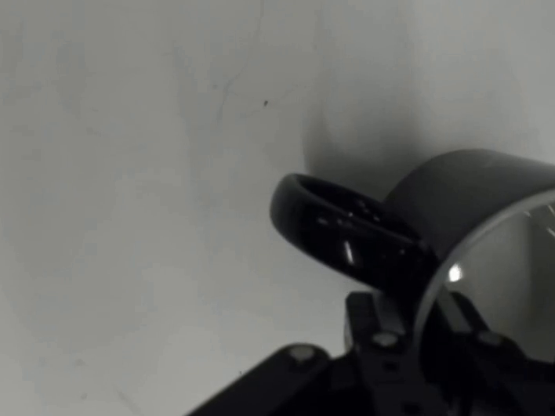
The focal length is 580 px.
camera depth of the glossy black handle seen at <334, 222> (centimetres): 15
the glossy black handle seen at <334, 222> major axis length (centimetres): 5
